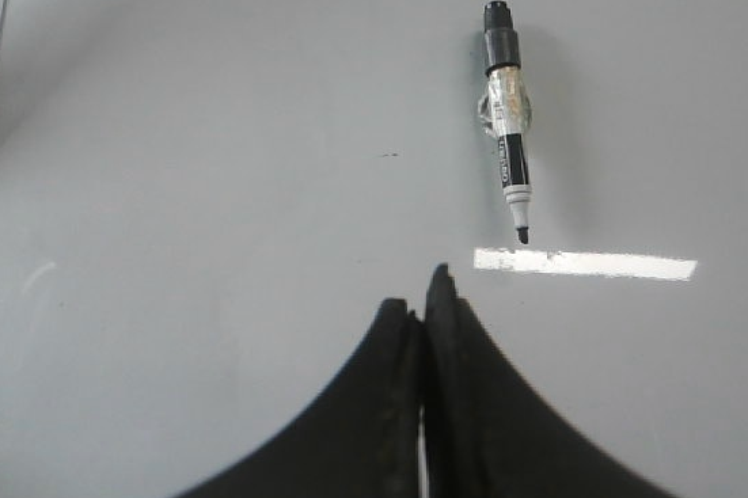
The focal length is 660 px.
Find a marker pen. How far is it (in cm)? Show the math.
Pixel: (507, 129)
Edge pixels: (505, 2), (505, 200)
Size in pixels = 200 − 2 = 198 px
Actual size ≈ 11.2 cm
Distance from the camera = focal length × actual size / size in pixels = 660 × 11.2 / 198 = 37.3 cm
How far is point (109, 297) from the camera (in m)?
0.36
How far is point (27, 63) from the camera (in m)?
0.39
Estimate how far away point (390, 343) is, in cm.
10.6
